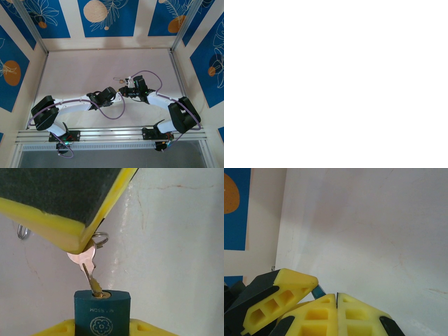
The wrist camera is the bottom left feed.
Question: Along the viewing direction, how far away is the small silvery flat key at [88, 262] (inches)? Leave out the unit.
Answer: 3.4

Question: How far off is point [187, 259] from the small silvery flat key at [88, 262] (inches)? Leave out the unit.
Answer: 3.8

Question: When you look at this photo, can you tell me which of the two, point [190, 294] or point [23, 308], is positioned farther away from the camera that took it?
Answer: point [23, 308]

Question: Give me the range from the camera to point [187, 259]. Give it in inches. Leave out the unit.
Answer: 6.0

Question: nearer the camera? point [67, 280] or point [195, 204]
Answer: point [195, 204]

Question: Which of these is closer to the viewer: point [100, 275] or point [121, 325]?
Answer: point [121, 325]

